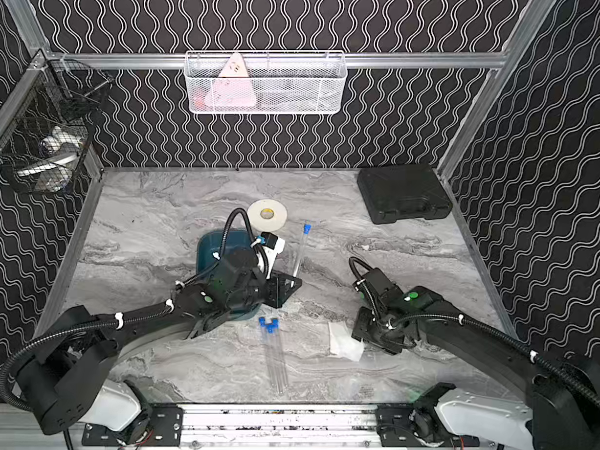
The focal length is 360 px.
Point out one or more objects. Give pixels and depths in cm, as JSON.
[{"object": "white wipe cloth", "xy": [341, 343], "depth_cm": 84.9}, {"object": "white tape roll", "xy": [264, 215], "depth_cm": 110.9}, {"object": "teal plastic tray", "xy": [209, 242], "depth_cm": 98.6}, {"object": "aluminium base rail", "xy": [136, 425], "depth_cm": 65.2}, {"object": "black plastic case", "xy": [392, 192], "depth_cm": 109.8}]
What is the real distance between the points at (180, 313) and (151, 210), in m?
0.60
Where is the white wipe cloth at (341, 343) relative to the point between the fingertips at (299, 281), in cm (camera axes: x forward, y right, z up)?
4.1, 10.2, -15.2
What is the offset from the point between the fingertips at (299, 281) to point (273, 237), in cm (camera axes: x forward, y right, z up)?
-5.1, -6.1, 10.2
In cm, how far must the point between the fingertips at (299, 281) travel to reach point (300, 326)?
16.0
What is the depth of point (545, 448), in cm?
44.4
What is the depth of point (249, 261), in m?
0.65
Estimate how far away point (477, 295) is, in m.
0.95
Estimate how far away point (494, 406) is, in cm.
55.4
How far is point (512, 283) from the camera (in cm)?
93.9
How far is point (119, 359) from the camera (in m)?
0.47
